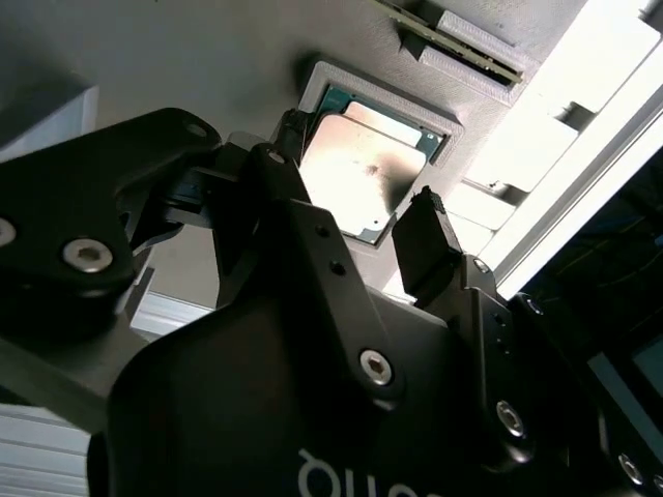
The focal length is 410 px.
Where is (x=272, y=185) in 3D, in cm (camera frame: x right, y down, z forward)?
(-1.4, -1.5, 10.2)

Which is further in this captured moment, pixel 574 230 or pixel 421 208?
pixel 574 230

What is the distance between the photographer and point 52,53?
136 millimetres

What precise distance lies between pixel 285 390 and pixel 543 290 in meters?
1.476

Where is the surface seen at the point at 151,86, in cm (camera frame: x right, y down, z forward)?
(-6.3, -5.7, 14.4)

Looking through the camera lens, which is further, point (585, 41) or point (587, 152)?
point (587, 152)

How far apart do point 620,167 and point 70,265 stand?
0.667ft

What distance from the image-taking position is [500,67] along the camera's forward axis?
11.7 cm

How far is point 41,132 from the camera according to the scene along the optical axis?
0.395 ft

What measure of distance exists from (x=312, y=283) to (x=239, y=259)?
35 mm

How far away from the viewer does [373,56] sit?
0.141 meters

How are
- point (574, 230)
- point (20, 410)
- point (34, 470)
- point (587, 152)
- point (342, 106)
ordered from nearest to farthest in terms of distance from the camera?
point (342, 106)
point (587, 152)
point (574, 230)
point (20, 410)
point (34, 470)

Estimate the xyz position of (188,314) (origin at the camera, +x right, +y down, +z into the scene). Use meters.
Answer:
(-0.077, 0.037, 0.224)

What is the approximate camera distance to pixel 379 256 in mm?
193

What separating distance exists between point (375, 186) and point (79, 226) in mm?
108

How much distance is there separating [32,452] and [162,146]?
1.104 feet

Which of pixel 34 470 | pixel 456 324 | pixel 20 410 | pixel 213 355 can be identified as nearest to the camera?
pixel 213 355

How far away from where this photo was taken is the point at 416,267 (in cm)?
14.1

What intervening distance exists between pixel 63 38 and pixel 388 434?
0.154 metres

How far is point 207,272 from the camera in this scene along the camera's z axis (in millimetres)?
197

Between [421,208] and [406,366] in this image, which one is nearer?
[406,366]

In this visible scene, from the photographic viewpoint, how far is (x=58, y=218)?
2.59 inches

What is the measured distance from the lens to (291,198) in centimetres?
10.0
